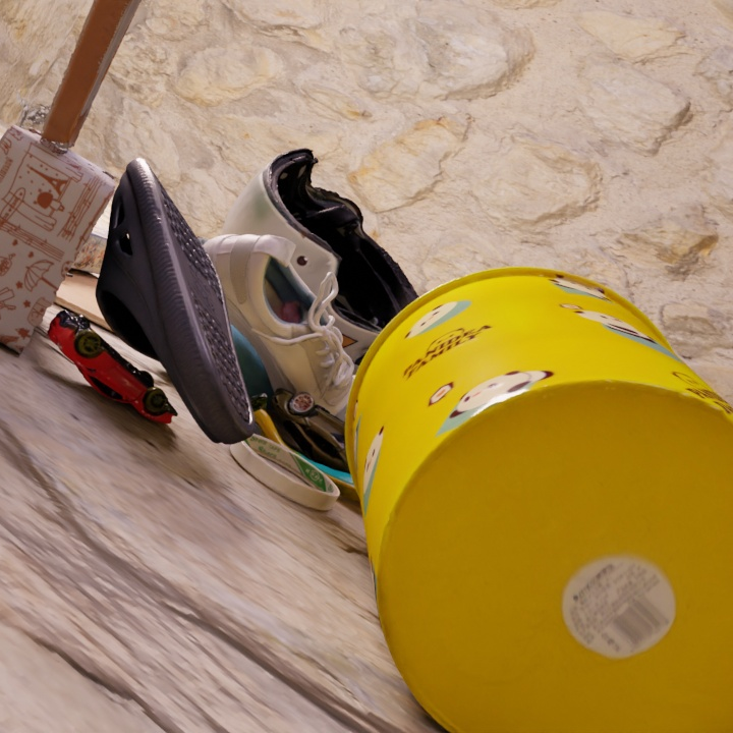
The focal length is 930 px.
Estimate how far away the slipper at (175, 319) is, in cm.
63.8
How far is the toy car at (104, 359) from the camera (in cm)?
62.7
